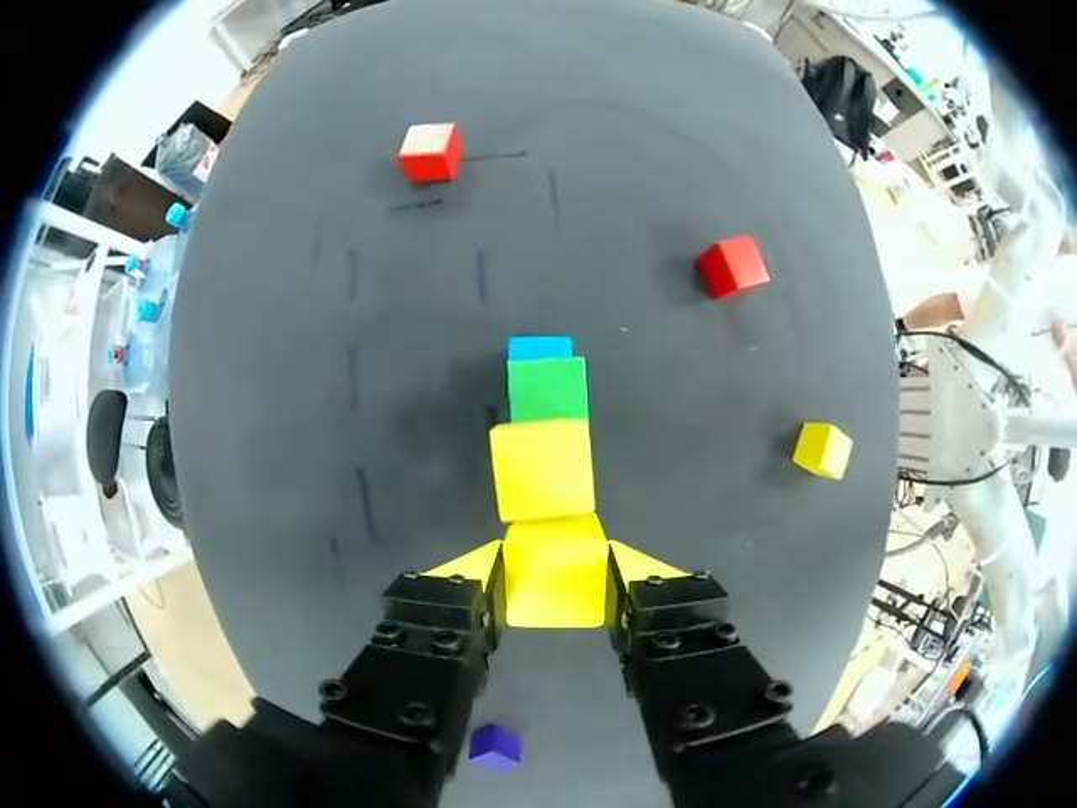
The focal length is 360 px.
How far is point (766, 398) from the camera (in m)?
0.210
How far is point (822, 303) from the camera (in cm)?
21.5
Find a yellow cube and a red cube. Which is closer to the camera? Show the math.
Yellow cube: pixel (544, 480), depth ≈ 10.9 cm
Red cube: pixel (731, 265), depth ≈ 17.5 cm
Comparison: 10.9 < 17.5
Answer: yellow cube
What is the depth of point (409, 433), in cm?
19.1
